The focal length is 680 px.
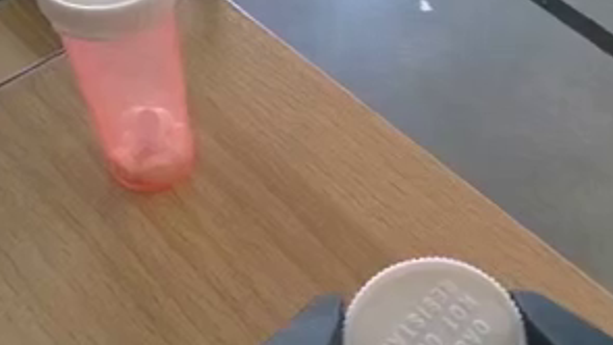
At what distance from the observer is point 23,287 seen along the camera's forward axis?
0.539 ft

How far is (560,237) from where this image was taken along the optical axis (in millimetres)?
1315

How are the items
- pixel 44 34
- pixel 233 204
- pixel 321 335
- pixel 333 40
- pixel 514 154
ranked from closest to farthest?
pixel 321 335
pixel 233 204
pixel 44 34
pixel 514 154
pixel 333 40

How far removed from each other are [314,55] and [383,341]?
153.9cm

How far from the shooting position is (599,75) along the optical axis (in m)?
1.594

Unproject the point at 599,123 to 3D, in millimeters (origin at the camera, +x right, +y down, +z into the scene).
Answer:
(678, -113, 1501)

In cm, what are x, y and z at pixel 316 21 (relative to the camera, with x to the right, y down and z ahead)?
(3.1, -36.7, 167.2)

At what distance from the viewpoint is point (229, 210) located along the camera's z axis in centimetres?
18.0

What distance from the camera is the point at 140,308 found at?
0.163 m

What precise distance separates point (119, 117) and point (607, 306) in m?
0.132

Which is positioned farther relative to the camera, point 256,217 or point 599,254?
point 599,254

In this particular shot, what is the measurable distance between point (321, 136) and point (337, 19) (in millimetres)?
1527

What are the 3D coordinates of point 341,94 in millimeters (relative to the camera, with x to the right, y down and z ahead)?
(11, -24, 208)

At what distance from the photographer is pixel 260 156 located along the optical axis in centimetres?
19.2

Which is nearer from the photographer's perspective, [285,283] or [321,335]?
[321,335]

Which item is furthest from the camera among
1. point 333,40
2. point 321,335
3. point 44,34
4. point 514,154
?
point 333,40

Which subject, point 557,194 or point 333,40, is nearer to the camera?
point 557,194

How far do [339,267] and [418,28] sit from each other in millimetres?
1567

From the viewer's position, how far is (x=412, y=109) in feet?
4.967

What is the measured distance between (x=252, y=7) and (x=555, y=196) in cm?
85.6

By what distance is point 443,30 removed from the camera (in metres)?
1.670

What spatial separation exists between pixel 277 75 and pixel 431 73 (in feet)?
4.642

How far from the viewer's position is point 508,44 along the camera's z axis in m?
1.646
